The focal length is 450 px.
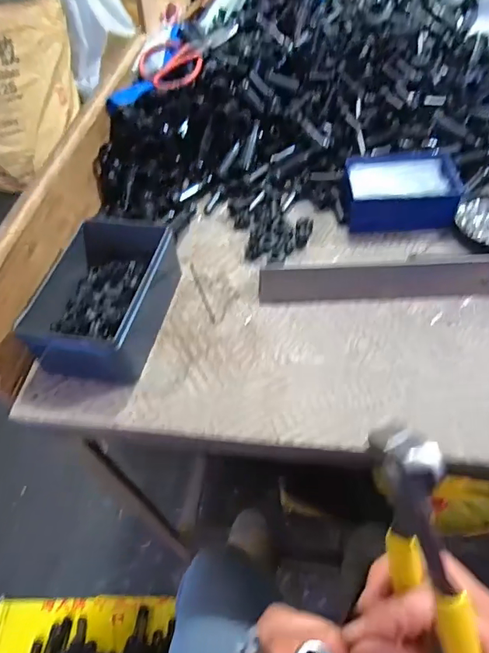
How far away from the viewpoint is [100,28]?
180.6 cm

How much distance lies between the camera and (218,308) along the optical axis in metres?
0.45

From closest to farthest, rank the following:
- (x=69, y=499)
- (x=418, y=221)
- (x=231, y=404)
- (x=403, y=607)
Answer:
(x=403, y=607) → (x=231, y=404) → (x=418, y=221) → (x=69, y=499)

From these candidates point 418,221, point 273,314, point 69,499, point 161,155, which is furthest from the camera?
point 69,499

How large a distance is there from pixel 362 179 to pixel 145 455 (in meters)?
0.83

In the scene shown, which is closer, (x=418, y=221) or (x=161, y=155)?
(x=418, y=221)

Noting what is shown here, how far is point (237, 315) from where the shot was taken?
17.31 inches

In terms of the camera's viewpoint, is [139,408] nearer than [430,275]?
Yes

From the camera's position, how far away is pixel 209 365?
0.41 metres

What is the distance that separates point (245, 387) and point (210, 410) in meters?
0.04

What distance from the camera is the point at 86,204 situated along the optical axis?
51.3 cm

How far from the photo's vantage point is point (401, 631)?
0.20 metres

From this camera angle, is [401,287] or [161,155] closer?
[401,287]

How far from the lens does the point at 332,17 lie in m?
0.59

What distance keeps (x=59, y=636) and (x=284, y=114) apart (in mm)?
1075

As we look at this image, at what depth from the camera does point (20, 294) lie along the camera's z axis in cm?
40.9

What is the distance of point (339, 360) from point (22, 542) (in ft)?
3.40

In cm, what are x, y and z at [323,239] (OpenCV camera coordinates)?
(8.6, -9.4, 49.1)

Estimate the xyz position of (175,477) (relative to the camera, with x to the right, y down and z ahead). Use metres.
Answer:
(-0.157, 0.346, 1.036)

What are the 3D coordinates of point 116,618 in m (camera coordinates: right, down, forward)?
(-0.265, 0.603, 0.933)

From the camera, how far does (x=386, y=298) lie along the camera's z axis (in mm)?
439

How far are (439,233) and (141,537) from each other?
924 millimetres

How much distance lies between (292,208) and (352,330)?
184 mm
